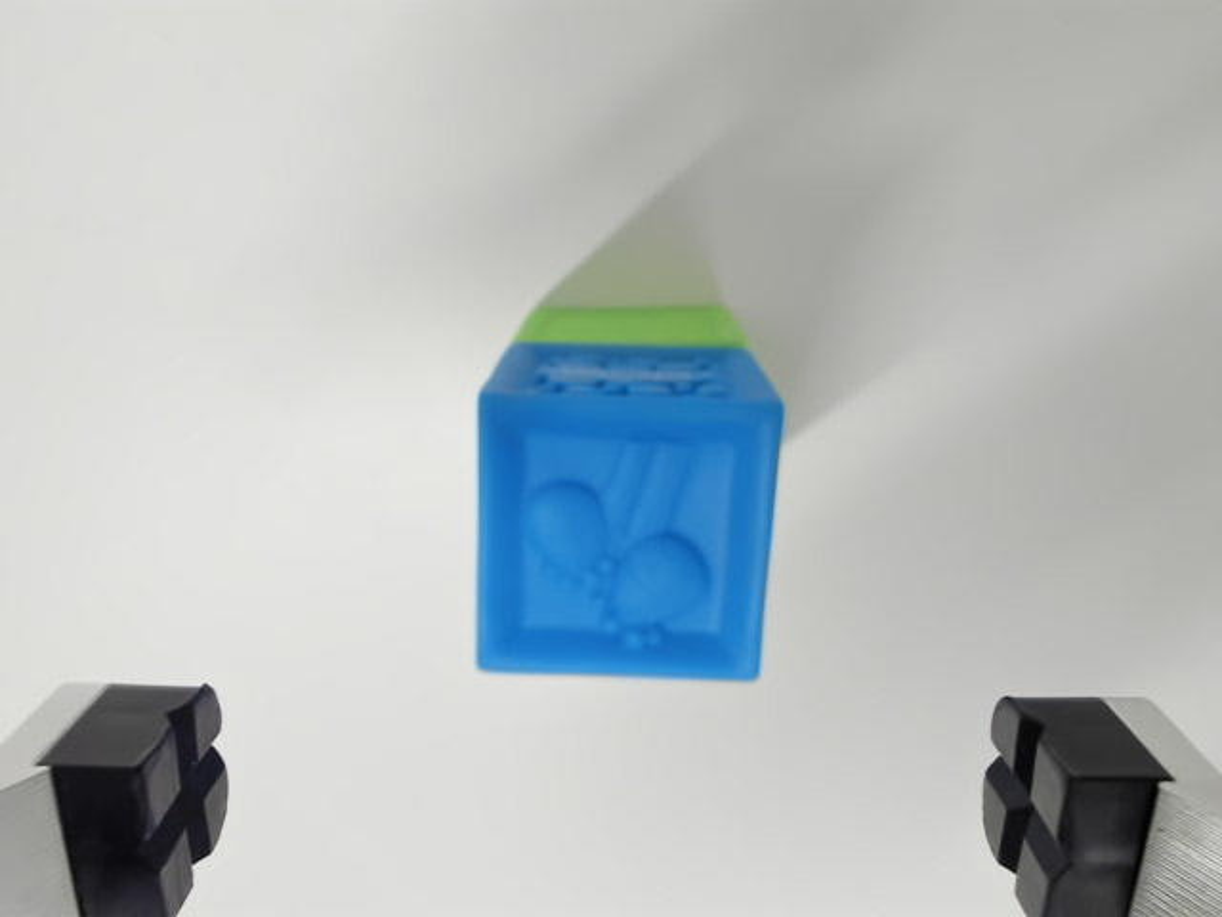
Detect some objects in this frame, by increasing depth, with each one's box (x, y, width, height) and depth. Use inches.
1. blue block: [479, 344, 304, 334], 6.8 in
2. green block: [516, 306, 231, 42], 9.8 in

